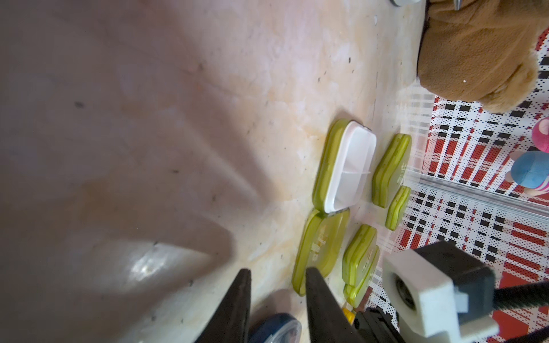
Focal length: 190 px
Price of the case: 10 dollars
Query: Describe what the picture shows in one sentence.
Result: A gripper's dark fingers reach over a beige surface where yellow-green and white cases lie by a clear wall, with a brown plush item and red-and-white checked fabric beyond.
Query: Would you say the point located at (276, 327) lies more than 210 millimetres from where the camera is? Reply YES or NO.
Result: NO.
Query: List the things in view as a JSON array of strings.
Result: ["beige surface", "yellow-green and white case", "yellow-green cases", "dark blue rounded object", "dark gripper fingers", "white and black device", "brown plush item", "red-and-white checked fabric", "pink and blue object"]
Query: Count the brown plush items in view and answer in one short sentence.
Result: There is one brown plush item.
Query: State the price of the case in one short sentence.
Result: The case costs 10 dollars.
